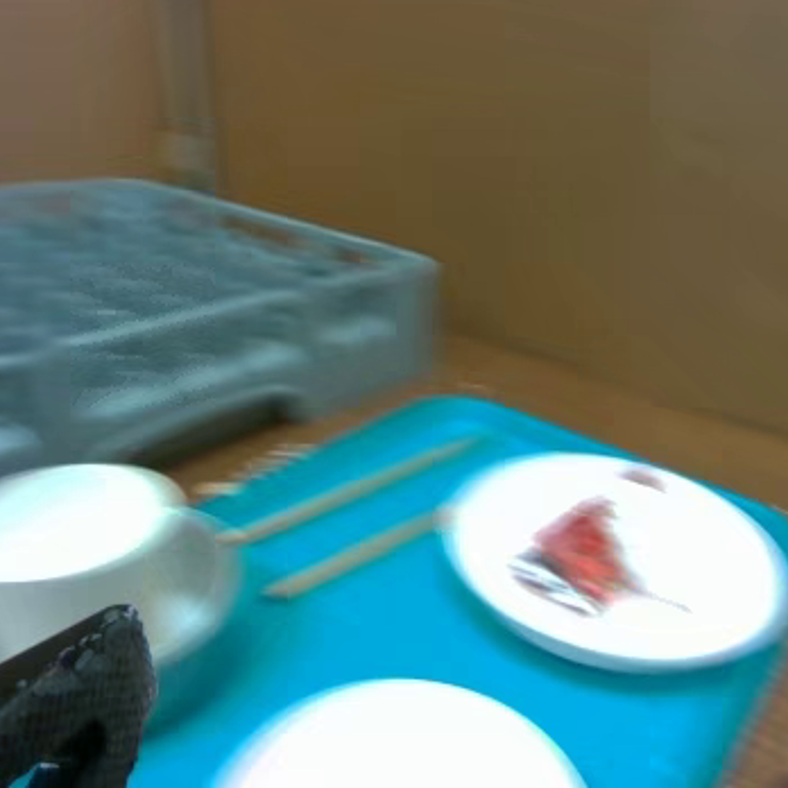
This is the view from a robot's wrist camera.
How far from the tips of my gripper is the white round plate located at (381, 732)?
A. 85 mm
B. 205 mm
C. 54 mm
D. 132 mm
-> B.
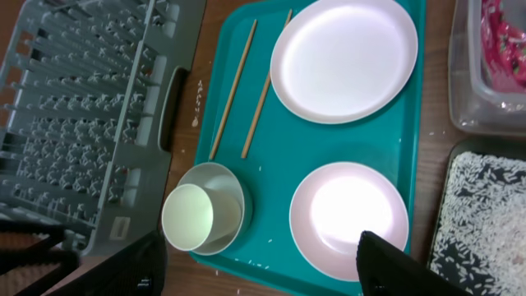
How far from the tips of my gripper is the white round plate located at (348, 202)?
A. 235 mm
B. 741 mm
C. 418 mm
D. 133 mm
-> A.
